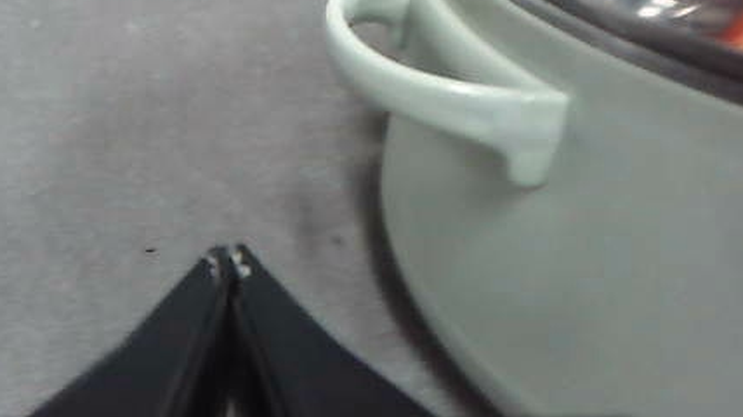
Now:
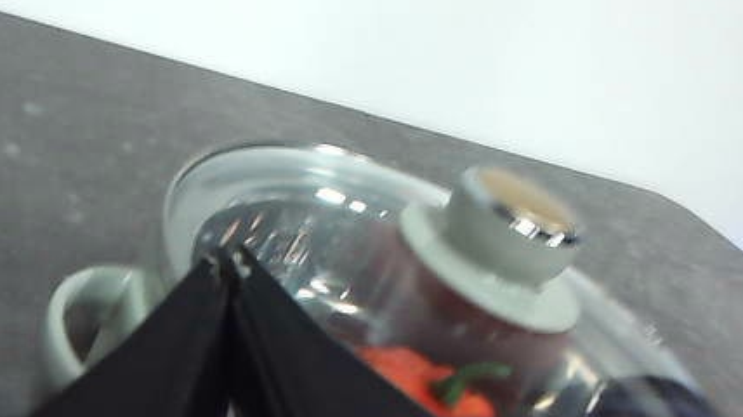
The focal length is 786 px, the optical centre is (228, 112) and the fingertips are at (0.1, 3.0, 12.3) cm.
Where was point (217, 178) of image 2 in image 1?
out of view
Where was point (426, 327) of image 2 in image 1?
out of view
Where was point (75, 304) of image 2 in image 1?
[358, 16]
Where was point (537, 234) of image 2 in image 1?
out of view
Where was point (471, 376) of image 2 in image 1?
out of view
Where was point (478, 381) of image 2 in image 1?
out of view
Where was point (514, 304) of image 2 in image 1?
out of view
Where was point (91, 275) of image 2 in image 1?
out of view
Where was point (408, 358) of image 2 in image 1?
out of view
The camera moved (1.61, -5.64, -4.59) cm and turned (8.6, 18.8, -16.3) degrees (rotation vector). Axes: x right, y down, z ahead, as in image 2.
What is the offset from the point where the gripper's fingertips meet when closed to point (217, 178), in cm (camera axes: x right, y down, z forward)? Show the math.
In image 1: out of view, so can't triangulate
Estimated depth ≈ 33.7 cm
Right of the camera = (x - centre x) · depth / focal length = (217 - 228) · 33.7 / 786 = -0.5 cm
Down from the camera = (y - centre y) · depth / focal length = (178 - 112) · 33.7 / 786 = 2.8 cm
Offset = (right, down, depth) - fingertips = (-0.5, 2.8, 33.7) - (0.1, 3.0, 12.3) = (-0.6, -0.2, 21.4) cm
Is that point where the fingertips would close? no
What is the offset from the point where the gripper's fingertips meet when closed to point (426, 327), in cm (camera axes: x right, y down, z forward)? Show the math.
In image 1: out of view, so can't triangulate
Estimated depth ≈ 28.0 cm
Right of the camera = (x - centre x) · depth / focal length = (426 - 228) · 28.0 / 786 = 7.1 cm
Down from the camera = (y - centre y) · depth / focal length = (327 - 112) · 28.0 / 786 = 7.7 cm
Offset = (right, down, depth) - fingertips = (7.1, 7.7, 28.0) - (0.1, 3.0, 12.3) = (7.0, 4.7, 15.7) cm
Is that point where the fingertips would close? no
